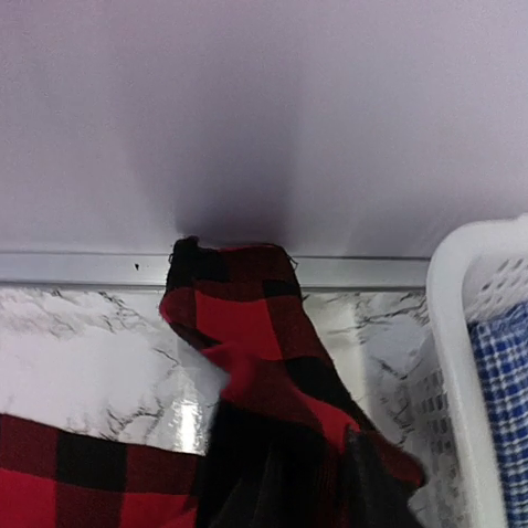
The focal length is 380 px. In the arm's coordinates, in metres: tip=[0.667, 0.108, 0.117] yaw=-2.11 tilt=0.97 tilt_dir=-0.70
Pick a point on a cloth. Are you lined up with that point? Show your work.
Cloth: pixel (506, 341)
Where the gripper would land if lowered straight down: (262, 453)
Gap right in the picture ≈ 0.068 m
Gap up in the picture ≈ 0.032 m
Picture right, in the arm's axes = (cos(yaw), sin(yaw)) = (cos(-2.11), sin(-2.11)) = (-0.513, -0.858)
Picture up, in the arm's axes = (-sin(yaw), cos(yaw)) = (0.858, -0.513)
Move = gap right · picture right + gap up · picture up = 0.068 · (-0.513, -0.858) + 0.032 · (0.858, -0.513) = (-0.007, -0.075) m
Target = tip + move = (0.667, 0.108) + (-0.007, -0.075) = (0.660, 0.033) m
Distance to move = √((-0.007)² + (-0.075)²) = 0.075 m
Lined up (within 0.02 m)? 0.075 ≥ 0.02, so no
